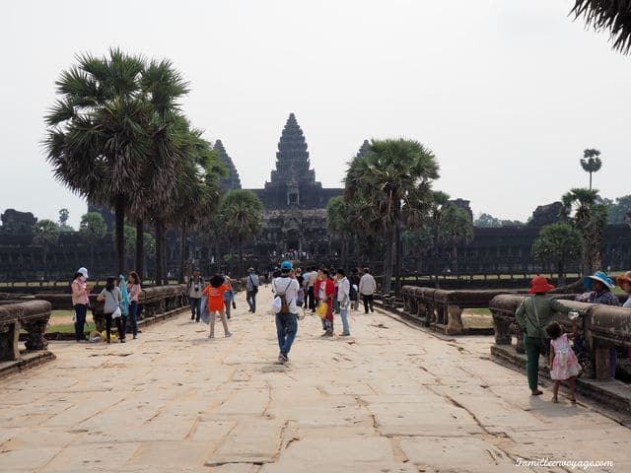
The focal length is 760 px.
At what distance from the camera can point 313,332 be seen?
17.1m

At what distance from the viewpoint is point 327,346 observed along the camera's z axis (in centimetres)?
1375

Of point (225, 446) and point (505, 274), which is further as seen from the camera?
point (505, 274)

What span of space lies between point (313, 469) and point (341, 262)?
224 feet

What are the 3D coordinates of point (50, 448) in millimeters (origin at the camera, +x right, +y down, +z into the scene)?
(-2052, 1647, 5898)

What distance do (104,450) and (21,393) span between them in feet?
11.2

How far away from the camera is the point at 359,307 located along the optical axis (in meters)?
27.7

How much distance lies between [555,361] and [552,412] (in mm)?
689

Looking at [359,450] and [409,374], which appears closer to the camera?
[359,450]

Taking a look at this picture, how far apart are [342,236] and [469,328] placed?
163 feet

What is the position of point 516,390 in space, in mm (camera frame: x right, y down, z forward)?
(2248, 1729, 8523)

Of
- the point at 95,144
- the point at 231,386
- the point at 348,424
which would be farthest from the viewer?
the point at 95,144

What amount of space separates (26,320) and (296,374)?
4270 mm

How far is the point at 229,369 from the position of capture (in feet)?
34.6

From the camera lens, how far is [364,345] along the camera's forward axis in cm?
1394

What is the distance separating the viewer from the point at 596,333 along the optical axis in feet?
25.5

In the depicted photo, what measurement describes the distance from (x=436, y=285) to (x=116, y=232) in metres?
34.1

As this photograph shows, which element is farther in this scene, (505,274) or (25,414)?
(505,274)

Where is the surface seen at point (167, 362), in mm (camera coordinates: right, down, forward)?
(-2249, 1905, 11531)

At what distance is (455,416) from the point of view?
277 inches

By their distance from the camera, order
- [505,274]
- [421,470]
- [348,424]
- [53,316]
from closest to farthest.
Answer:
1. [421,470]
2. [348,424]
3. [53,316]
4. [505,274]

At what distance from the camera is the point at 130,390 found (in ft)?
28.9

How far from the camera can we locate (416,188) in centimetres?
3123
